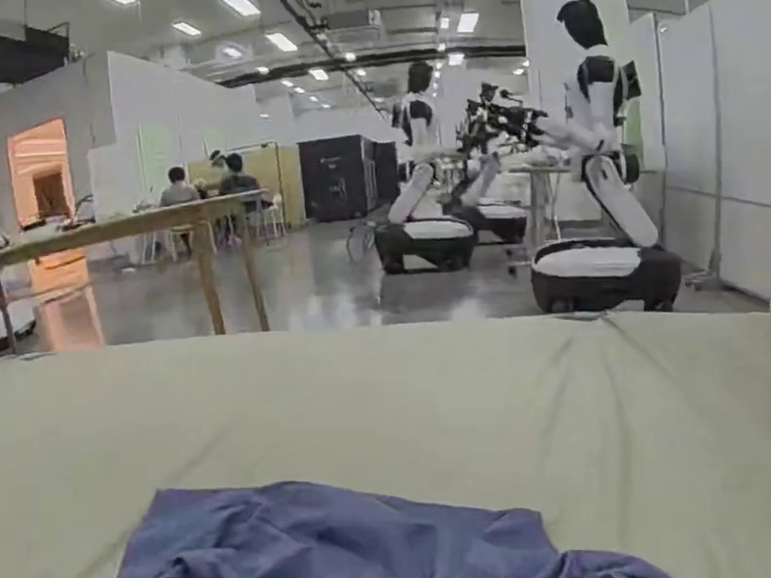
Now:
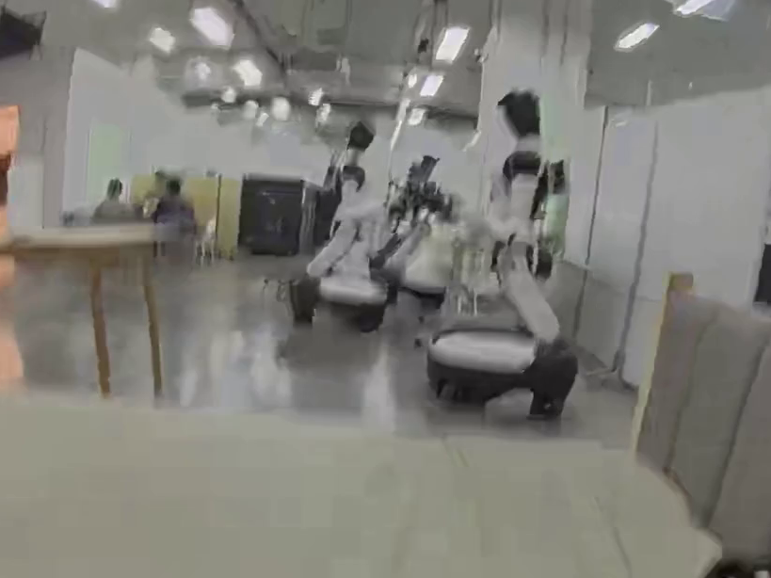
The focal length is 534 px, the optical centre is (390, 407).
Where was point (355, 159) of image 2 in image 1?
[418, 98]
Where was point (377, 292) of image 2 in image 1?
[463, 228]
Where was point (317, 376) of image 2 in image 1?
[420, 317]
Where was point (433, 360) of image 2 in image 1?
[542, 276]
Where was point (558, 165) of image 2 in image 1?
[629, 67]
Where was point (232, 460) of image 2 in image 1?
[413, 355]
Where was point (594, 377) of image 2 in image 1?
[692, 281]
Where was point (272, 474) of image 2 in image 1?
[459, 360]
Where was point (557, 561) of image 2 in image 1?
[758, 394]
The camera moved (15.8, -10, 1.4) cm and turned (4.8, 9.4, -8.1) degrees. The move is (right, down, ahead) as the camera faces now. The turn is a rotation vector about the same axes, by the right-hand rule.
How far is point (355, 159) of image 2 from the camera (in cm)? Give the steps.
Same point in image 1: (418, 98)
Lens distortion: too large to triangulate
Depth by eye ≈ 346.1 cm
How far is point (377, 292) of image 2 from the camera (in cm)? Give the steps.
Same point in image 1: (463, 228)
Lens distortion: too large to triangulate
Depth by eye ≈ 375.5 cm
